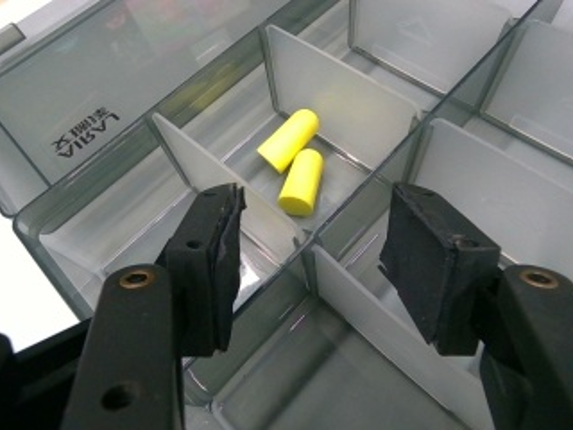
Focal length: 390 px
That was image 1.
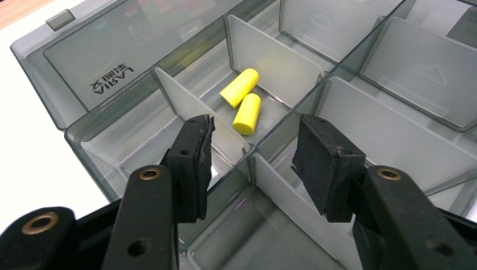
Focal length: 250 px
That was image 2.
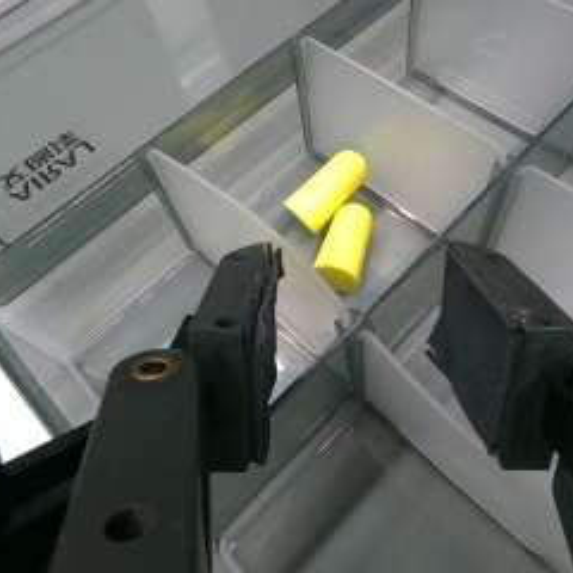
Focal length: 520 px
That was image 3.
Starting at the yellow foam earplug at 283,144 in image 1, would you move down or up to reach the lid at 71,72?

up

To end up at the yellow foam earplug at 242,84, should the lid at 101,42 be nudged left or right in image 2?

right

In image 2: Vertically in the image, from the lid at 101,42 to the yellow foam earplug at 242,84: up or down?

down

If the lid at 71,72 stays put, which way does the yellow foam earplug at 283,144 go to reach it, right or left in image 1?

left

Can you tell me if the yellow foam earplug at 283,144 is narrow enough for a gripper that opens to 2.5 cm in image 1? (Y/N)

Y

